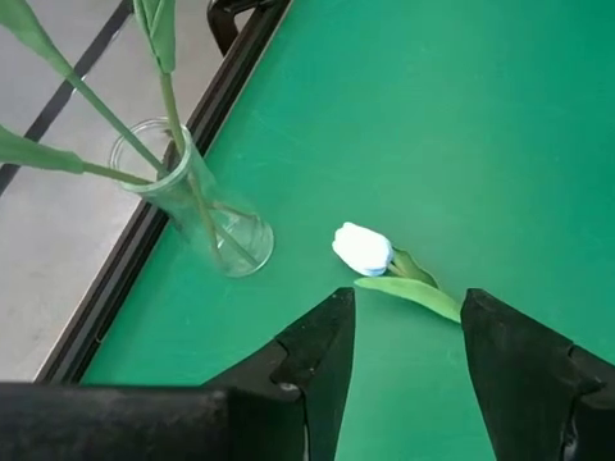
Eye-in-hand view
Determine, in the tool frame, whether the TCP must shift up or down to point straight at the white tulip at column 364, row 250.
Down.
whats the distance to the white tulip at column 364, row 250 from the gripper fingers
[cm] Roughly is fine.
~22 centimetres.
